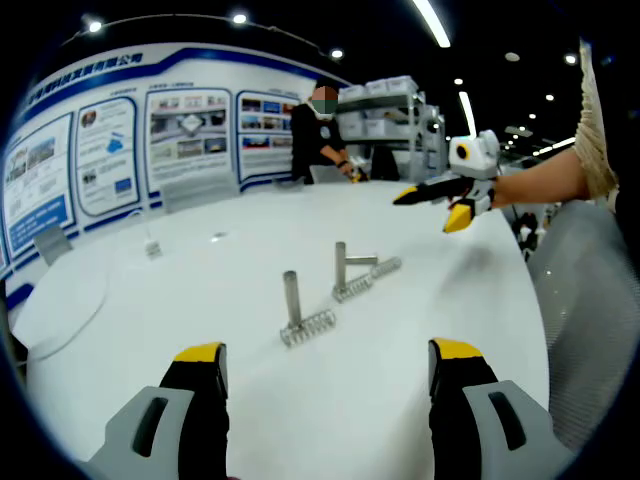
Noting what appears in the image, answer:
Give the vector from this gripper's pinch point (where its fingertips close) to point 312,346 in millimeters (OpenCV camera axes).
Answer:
(-13, 28, 51)

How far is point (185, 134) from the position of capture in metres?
1.500

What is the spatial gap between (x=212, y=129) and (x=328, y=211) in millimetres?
1885

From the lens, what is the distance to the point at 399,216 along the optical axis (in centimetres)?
56.2

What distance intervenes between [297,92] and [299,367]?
2.984 metres

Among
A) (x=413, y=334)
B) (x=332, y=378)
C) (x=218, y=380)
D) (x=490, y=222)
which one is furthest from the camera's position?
(x=490, y=222)

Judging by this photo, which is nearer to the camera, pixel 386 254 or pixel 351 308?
pixel 351 308

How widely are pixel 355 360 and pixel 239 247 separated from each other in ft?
1.004

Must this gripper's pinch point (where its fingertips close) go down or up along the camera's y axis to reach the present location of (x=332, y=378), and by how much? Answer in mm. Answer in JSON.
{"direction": "down", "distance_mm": 40}

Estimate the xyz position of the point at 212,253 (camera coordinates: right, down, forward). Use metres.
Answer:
(-0.206, 0.015, 0.356)

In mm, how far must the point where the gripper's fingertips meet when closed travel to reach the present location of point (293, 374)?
53

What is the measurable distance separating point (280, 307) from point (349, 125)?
9.969ft

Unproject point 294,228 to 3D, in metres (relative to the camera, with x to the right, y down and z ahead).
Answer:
(-0.066, -0.038, 0.475)

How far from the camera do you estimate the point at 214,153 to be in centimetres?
179.4

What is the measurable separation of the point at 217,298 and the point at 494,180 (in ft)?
1.424

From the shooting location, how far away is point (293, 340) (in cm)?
17.1

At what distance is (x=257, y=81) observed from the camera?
1822 mm

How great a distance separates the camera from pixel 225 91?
1.617m

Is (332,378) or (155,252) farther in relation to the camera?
(155,252)

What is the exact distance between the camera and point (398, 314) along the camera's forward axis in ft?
0.651

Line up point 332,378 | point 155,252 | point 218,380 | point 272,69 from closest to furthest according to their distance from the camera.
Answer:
point 218,380, point 332,378, point 155,252, point 272,69

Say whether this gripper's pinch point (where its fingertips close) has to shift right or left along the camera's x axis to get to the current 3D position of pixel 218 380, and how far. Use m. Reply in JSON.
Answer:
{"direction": "left", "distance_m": 0.049}

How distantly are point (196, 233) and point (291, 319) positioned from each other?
0.435 metres

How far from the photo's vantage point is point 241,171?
208.1 cm

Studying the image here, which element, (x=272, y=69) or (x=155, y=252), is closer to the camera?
(x=155, y=252)

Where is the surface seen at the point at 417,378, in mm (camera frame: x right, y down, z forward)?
(70, 100, 126)

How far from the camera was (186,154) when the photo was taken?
1.582 metres
